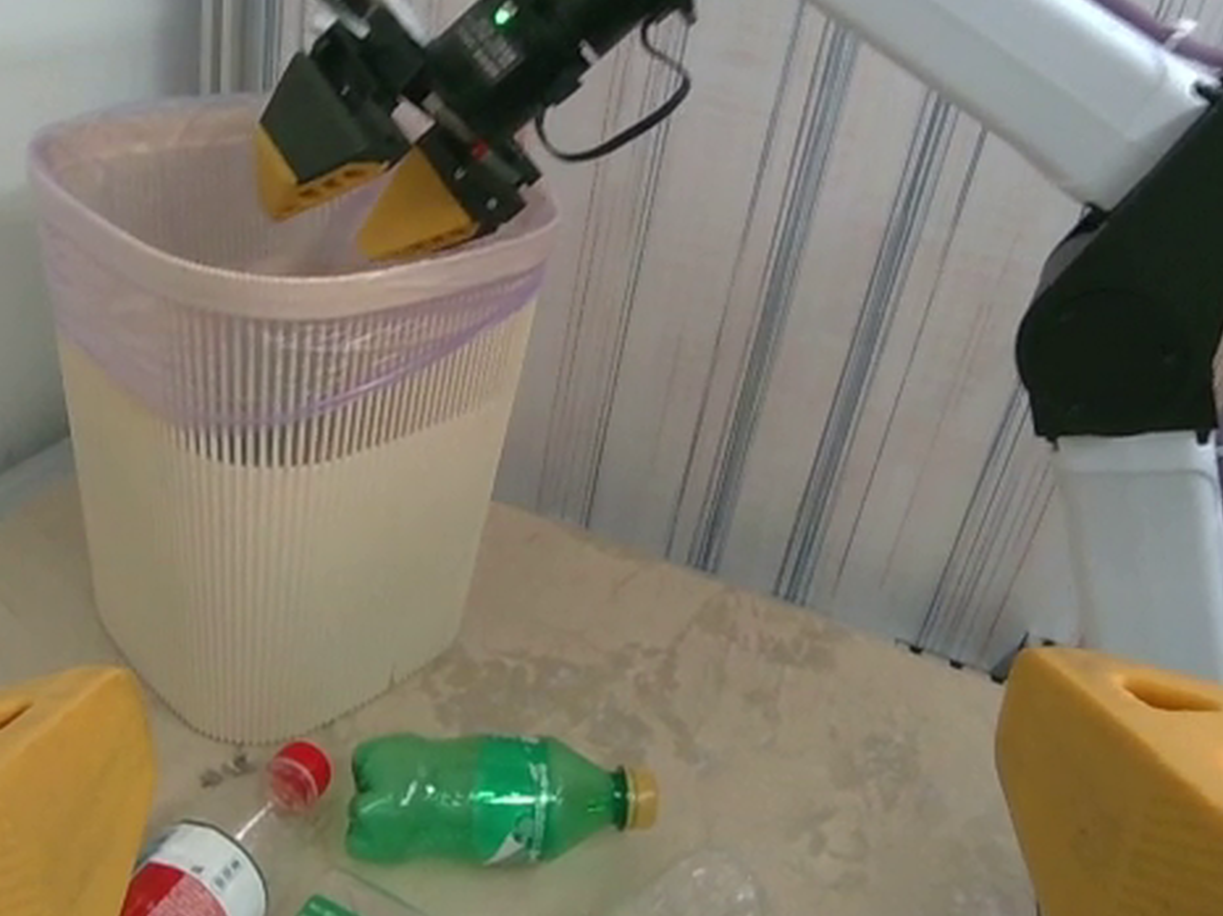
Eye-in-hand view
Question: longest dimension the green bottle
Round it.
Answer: 16 cm

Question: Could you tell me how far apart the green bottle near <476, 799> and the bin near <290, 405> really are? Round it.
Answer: 22 cm

